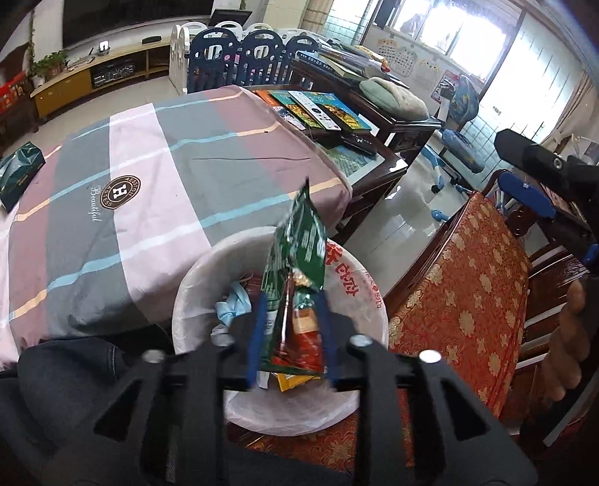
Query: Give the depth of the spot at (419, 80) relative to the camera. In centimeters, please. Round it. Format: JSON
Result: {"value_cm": 236}
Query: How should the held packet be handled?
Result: Grip it lightly near an edge so that it doesn't tear or spill anything left inside.
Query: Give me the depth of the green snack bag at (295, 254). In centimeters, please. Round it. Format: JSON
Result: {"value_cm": 13}
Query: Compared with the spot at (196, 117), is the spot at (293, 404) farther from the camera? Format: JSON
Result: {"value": false}
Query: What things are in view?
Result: Lined bin, green packets, tablecloth, books, patterned seat, chairs, fan, plant, gripper
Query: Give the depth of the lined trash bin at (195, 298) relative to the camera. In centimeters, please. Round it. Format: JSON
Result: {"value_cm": 27}
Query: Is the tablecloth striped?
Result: Yes, the tablecloth has stripes.
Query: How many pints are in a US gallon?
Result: There are 8 US pints in a US gallon.
